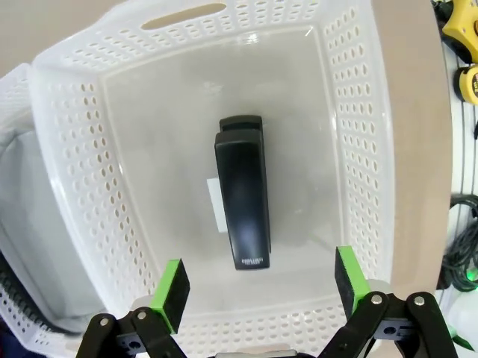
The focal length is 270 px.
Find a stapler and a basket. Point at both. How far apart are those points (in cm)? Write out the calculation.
Stapler: pixel (243, 197), depth ≈ 17.9 cm
Basket: pixel (358, 149), depth ≈ 17.7 cm
Offset in the image plane ≈ 8.8 cm
Depth offset = 17.9 − 17.7 = 0.2 cm
Distance = √(offset in the image plane² + depth offset²) = √(8.8² + 0.2²) = 8.8 cm
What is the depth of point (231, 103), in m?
0.204
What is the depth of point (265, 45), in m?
0.189
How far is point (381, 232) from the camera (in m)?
0.164
